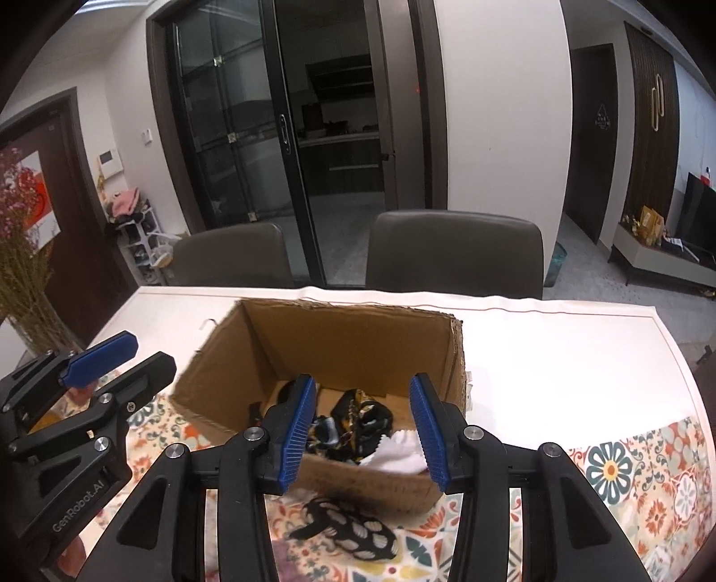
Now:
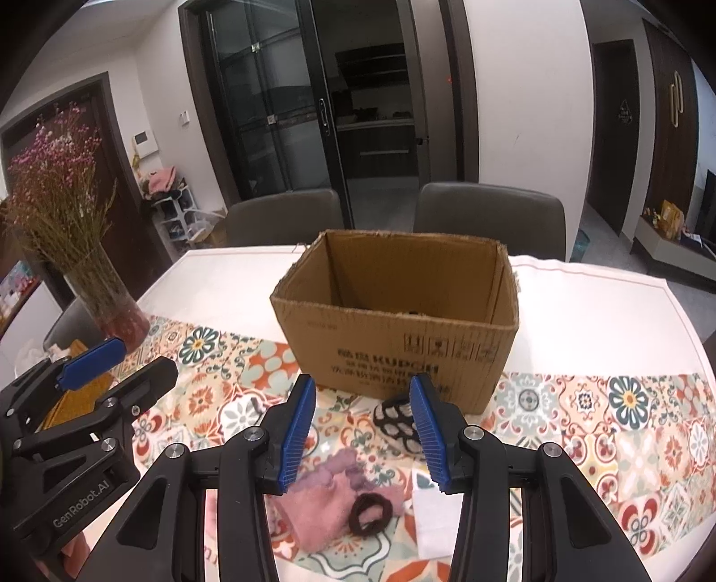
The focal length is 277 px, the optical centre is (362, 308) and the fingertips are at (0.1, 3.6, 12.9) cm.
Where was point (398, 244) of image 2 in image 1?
[326, 316]
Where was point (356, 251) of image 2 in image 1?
[281, 322]
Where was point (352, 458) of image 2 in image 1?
[284, 551]
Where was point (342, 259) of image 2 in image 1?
[265, 329]
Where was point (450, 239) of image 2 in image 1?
[389, 312]
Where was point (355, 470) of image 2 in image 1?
[287, 565]
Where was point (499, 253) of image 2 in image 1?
[453, 330]
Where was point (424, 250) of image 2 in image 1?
[358, 323]
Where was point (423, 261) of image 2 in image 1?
[358, 335]
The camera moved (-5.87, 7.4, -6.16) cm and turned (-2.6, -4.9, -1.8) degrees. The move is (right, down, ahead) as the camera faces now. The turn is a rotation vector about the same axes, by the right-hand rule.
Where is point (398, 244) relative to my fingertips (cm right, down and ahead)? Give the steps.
In image 1: (326, 316)
Lens distortion: small
With the camera's turn undone = (326, 316) rotated by (2.6, 4.9, 1.8) degrees = (350, 303)
Shift in y = 303 - 244 = 59 px
Pixels from centre = 303 - 308 = -5 px
Depth = (focal length * move down - pixels from centre * move ahead) / shift = (277 * 7.4 - (-5) * (-6.16)) / 59 = (2049.8 - 30.8) / 59 = 2019 / 59 = 34.2 cm
Right of the camera ≈ 4.5 cm
Down from the camera ≈ -8.1 cm
Offset = (right, down, depth) - fingertips = (4.5, -8.1, 34.2) - (0.1, 3.6, 12.9) = (4.4, -11.7, 21.3) cm
Between the fingers? no
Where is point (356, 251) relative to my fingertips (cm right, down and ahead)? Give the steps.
In image 1: (281, 322)
Lens distortion: small
With the camera's turn undone = (281, 322) rotated by (2.6, 4.9, 1.8) degrees = (306, 307)
Shift in y = 307 - 251 = 56 px
Pixels from centre = 307 - 308 = -1 px
Depth = (focal length * move down - pixels from centre * move ahead) / shift = (277 * 7.4 - (-1) * (-6.16)) / 56 = (2049.8 - 6.16) / 56 = 2043.64 / 56 = 36.5 cm
Right of the camera = (x - centre x) * depth / focal length = (356 - 362) * 36.5 / 277 = -0.8 cm
Down from the camera = (y - centre y) * depth / focal length = (251 - 308) * 36.5 / 277 = -7.5 cm
Offset = (right, down, depth) - fingertips = (-0.8, -7.5, 36.5) - (0.1, 3.6, 12.9) = (-0.9, -11.1, 23.6) cm
Between the fingers? no
